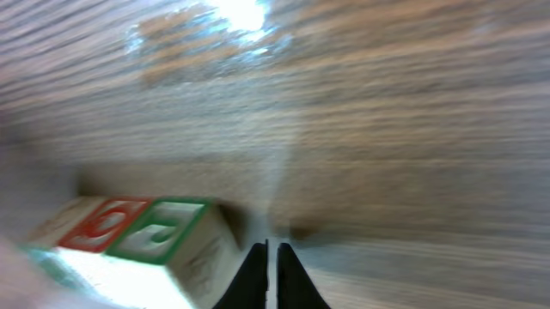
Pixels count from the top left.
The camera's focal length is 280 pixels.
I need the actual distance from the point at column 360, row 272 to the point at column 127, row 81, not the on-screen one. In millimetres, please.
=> approx 97 mm
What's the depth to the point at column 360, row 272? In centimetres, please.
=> I'd estimate 9.4 cm.
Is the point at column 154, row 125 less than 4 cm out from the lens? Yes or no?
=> No
